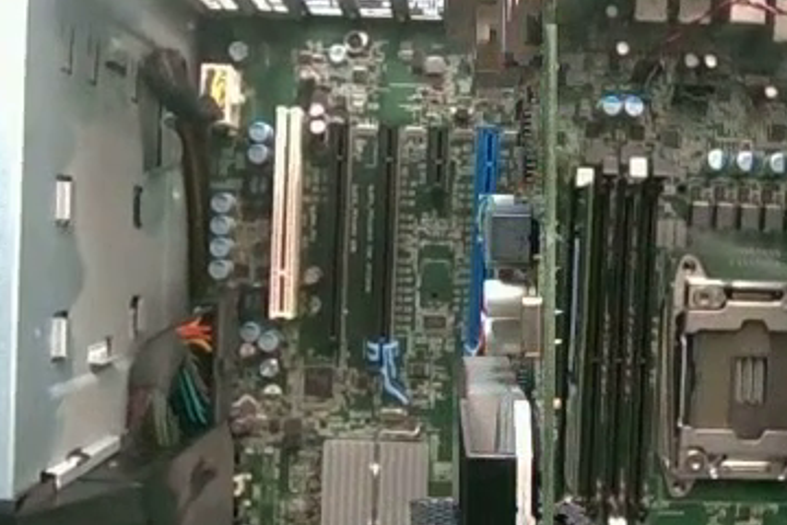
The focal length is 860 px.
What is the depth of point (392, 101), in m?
0.361
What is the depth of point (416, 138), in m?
0.361
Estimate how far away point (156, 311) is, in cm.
32.4
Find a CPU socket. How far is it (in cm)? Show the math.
Pixel: (746, 344)
Endpoints: (744, 480), (751, 283)
Span in the image = sqrt((751 - 744)**2 + (480 - 283)**2) = 197 px
Actual span ~ 8.3 cm
Distance from the camera = focal length * actual span / span in the image = 860 * 8.3 / 197 = 36.2 cm
